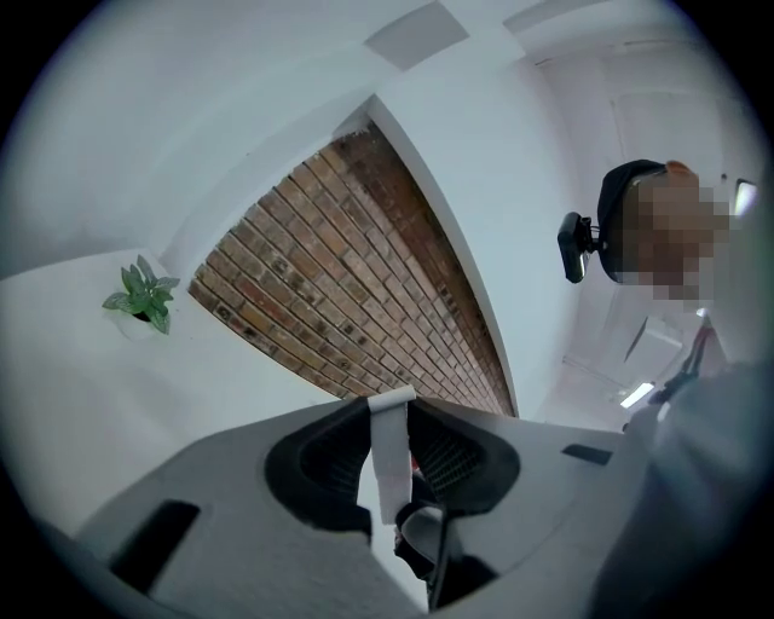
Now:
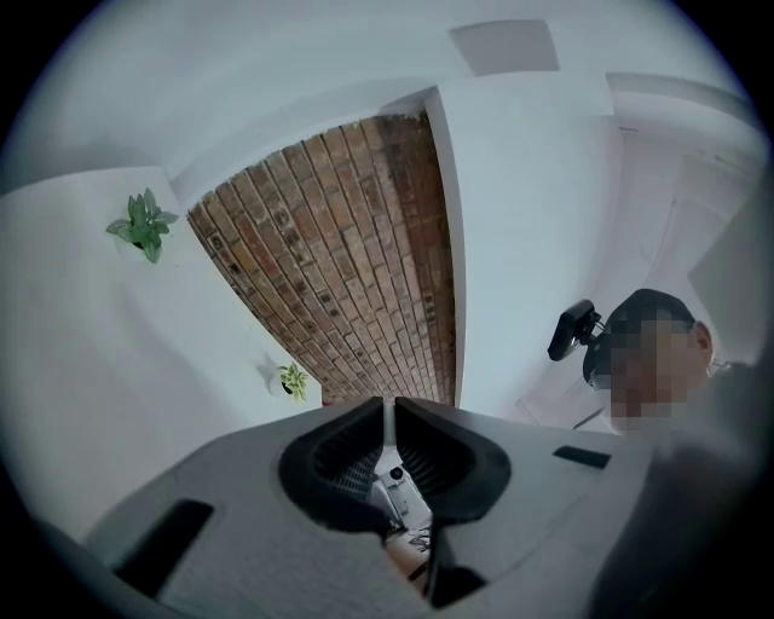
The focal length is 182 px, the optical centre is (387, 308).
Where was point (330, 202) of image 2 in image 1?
[320, 234]
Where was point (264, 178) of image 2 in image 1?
[250, 234]
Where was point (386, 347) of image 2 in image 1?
[423, 356]
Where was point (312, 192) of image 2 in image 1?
[300, 231]
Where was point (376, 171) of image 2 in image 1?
[351, 190]
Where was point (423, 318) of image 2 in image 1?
[447, 312]
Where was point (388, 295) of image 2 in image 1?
[406, 303]
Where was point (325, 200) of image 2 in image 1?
[315, 234]
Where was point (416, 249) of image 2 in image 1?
[415, 248]
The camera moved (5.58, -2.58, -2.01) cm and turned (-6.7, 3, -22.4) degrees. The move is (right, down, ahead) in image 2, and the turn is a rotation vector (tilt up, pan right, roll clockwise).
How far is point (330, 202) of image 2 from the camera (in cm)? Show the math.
In image 1: (320, 234)
Lens distortion: too large to triangulate
Estimated depth ≈ 49.8 cm
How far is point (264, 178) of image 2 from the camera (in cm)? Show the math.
In image 1: (250, 234)
Lens distortion: too large to triangulate
Estimated depth ≈ 39.5 cm
